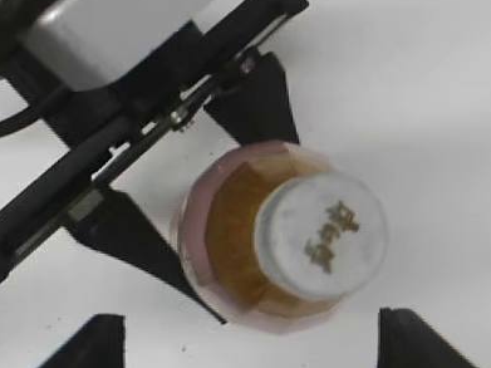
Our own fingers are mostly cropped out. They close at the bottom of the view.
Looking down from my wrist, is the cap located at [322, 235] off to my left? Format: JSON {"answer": false}
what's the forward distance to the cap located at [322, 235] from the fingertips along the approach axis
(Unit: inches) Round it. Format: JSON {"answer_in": 1}
